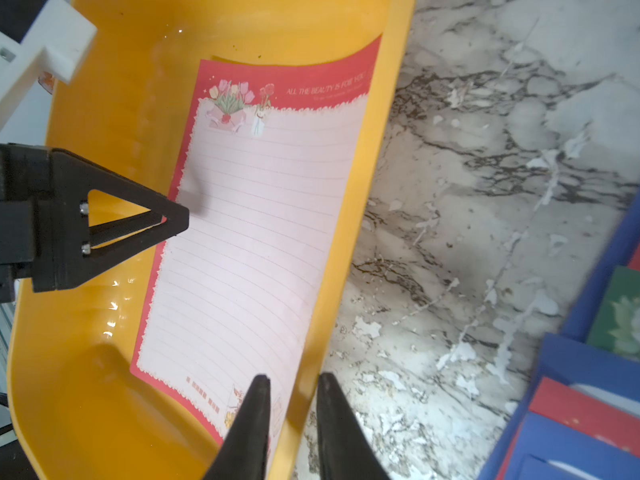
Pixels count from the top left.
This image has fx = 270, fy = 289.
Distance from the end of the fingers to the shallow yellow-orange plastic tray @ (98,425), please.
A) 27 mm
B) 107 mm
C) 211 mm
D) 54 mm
C)
